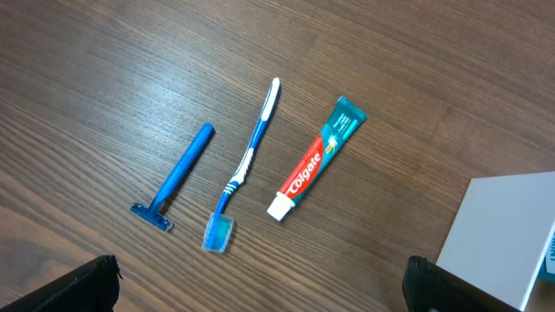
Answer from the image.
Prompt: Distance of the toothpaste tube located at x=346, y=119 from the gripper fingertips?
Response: 24.2 centimeters

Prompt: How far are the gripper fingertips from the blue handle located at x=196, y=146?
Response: 21.5 centimeters

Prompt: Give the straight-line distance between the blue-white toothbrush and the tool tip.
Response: 19.6 centimeters

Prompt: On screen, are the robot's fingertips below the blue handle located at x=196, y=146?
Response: yes

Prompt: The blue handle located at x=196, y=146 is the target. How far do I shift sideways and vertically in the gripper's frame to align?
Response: 6.5 centimeters to the left; 4.0 centimeters down

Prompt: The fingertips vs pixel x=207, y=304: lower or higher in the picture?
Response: higher

